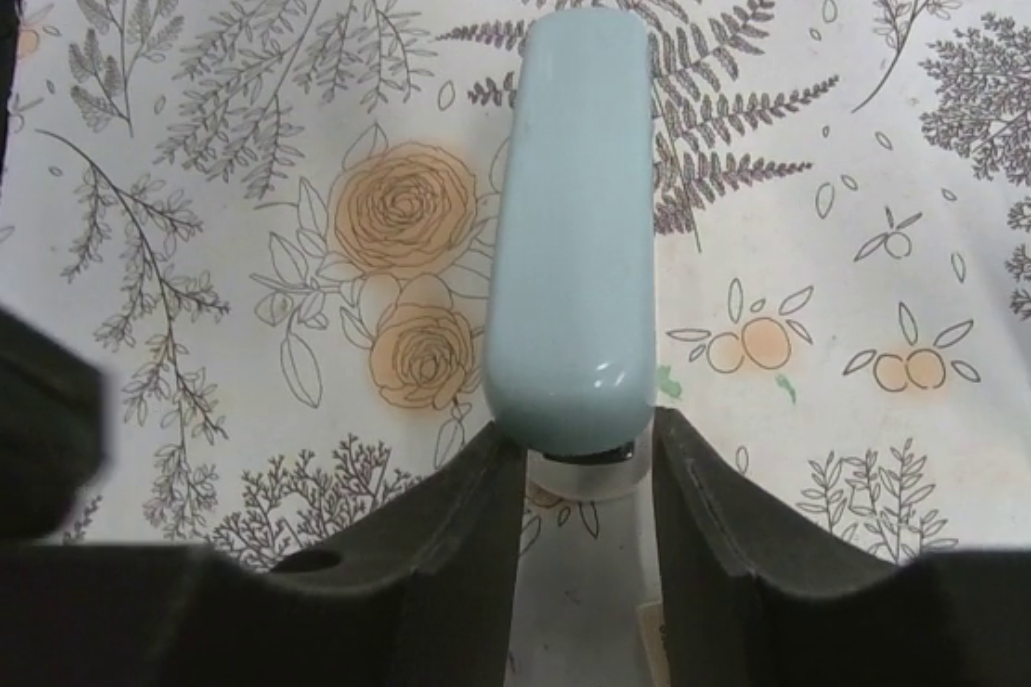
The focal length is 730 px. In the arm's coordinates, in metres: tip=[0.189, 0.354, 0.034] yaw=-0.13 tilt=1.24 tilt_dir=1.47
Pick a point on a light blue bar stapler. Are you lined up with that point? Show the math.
Light blue bar stapler: at (571, 305)
Going straight down, the gripper lands at: (588, 424)
Error right in the image ≈ 0.000 m
Error up in the image ≈ 0.011 m
Image right, in the arm's axes = (cos(yaw), sin(yaw)) = (cos(-0.13), sin(-0.13)) = (0.992, -0.130)
Image up, in the arm's axes = (-sin(yaw), cos(yaw)) = (0.130, 0.992)
Move = error right × image right + error up × image up = 0.000 × (0.992, -0.130) + 0.011 × (0.130, 0.992) = (0.001, 0.011) m
New position = tip + move = (0.189, 0.354) + (0.001, 0.011) = (0.190, 0.365) m
Length of the move = √(0.001² + 0.011²) = 0.011 m
Lined up (within 0.02 m)? 0.011 < 0.02, so yes
